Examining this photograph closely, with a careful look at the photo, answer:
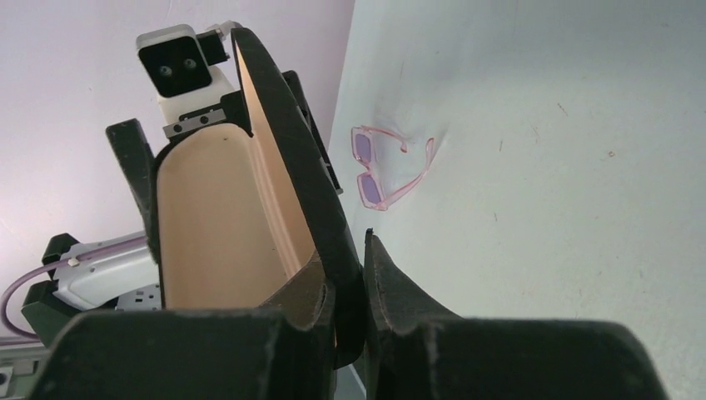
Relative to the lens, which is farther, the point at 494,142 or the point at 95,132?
the point at 95,132

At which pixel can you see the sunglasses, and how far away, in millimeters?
(370, 189), 588 millimeters

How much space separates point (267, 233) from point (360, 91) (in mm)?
523

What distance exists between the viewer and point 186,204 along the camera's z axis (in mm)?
192

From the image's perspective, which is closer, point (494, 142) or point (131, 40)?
point (494, 142)

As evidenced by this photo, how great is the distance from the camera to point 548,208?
30.1cm

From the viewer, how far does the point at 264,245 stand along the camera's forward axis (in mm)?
182

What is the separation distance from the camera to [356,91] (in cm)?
67.4

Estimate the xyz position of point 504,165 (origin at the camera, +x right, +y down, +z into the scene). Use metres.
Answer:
(0.143, -0.034, 0.347)

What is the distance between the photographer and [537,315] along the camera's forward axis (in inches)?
11.87

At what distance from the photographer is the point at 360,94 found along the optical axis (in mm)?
657

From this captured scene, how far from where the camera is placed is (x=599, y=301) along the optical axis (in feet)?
0.84

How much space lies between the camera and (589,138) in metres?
0.27

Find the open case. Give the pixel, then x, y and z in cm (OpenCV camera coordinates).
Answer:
(224, 224), at (-6.9, 1.3, 18.8)

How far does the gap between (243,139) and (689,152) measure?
0.887 feet

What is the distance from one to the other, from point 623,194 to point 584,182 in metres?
0.03

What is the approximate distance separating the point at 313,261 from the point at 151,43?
230mm

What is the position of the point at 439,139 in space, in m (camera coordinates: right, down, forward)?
(0.102, -0.074, 0.441)

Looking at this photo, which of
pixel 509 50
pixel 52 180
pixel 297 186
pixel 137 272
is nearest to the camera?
pixel 297 186
